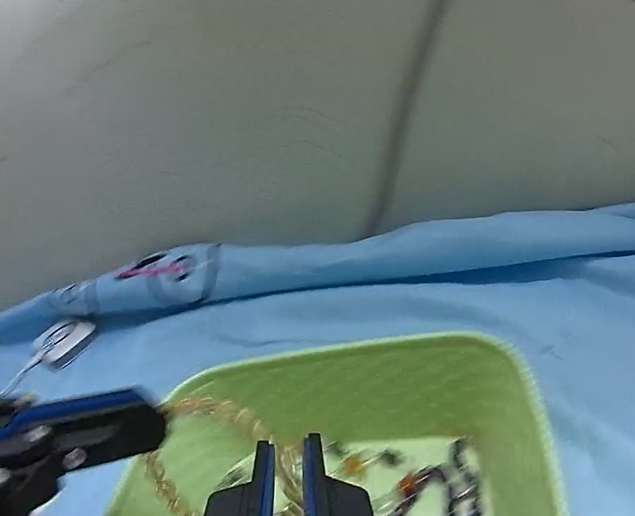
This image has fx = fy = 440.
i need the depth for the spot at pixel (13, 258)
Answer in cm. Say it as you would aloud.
Forty-two centimetres

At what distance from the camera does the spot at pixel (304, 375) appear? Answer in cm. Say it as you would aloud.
Twenty centimetres

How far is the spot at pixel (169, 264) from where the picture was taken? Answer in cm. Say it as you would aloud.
Thirty-five centimetres

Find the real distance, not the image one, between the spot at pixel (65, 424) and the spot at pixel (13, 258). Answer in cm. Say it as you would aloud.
Forty-one centimetres

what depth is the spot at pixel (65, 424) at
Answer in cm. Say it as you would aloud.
Eleven centimetres

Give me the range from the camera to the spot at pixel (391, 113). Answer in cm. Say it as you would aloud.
Twenty-eight centimetres

